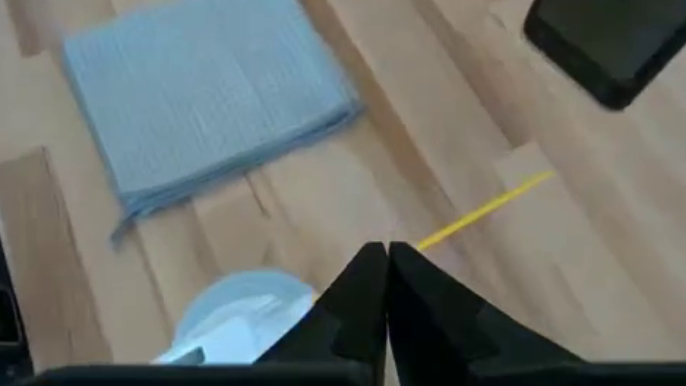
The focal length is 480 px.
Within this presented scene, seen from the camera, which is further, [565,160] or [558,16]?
[565,160]

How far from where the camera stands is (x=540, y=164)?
365 mm

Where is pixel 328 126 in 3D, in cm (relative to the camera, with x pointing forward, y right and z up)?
(37.7, -1.2, 5.2)

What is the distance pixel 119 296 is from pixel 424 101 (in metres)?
0.270

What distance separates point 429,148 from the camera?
14.57 inches

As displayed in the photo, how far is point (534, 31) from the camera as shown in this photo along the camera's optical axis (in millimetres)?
255

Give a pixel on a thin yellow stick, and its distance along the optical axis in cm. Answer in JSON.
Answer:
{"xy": [486, 208], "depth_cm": 35.5}

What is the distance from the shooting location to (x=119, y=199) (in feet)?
1.185

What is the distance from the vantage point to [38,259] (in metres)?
0.348

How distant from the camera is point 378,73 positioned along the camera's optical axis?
15.40 inches

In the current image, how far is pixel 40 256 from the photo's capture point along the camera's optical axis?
348 mm

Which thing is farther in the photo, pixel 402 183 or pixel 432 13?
pixel 432 13

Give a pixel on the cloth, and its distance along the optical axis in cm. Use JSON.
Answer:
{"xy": [208, 81], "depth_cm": 39.1}

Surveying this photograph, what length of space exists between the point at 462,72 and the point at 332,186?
0.144 meters

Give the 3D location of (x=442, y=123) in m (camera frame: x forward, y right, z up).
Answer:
(0.376, 0.078, 0.055)

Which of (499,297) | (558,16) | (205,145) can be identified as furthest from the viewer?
(205,145)

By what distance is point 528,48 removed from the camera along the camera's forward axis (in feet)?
1.302

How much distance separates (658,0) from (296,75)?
0.854 feet

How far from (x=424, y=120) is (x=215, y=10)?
0.672 feet
